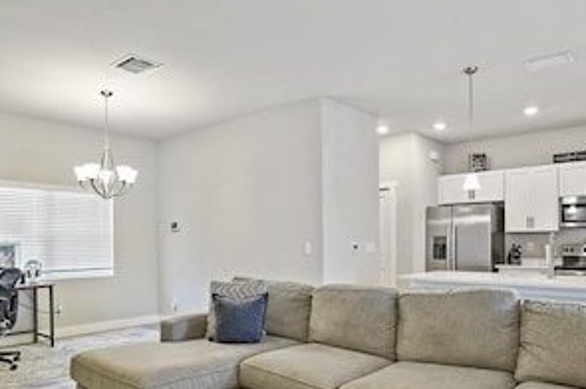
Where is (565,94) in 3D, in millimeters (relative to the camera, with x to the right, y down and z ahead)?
(2887, -1024, 5439)

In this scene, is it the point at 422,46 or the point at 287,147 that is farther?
the point at 287,147

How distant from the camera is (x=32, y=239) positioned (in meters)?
5.77

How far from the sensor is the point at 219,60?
4239 millimetres

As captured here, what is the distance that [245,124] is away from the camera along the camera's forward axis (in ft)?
19.7

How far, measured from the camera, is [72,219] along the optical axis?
6.22 metres

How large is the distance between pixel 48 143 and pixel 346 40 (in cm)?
419

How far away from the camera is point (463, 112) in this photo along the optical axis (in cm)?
610

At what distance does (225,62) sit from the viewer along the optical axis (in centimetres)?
429

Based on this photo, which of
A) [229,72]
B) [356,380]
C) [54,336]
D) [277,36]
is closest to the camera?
[356,380]

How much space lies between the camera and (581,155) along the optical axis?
21.8 ft

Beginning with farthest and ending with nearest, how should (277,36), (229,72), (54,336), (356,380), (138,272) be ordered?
(138,272)
(54,336)
(229,72)
(277,36)
(356,380)

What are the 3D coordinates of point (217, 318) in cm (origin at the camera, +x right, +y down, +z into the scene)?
(-56, 92, 335)

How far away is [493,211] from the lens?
6893 millimetres

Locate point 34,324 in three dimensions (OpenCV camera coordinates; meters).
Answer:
(-3.20, 1.63, 5.58)

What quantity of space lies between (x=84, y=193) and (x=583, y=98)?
6.13 metres

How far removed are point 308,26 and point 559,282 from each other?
2746mm

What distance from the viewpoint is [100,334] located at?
6.04 m

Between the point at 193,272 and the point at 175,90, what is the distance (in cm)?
267

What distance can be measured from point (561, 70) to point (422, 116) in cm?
178

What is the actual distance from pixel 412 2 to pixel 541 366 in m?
2.41

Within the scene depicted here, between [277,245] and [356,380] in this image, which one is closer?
[356,380]

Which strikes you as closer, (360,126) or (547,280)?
(547,280)
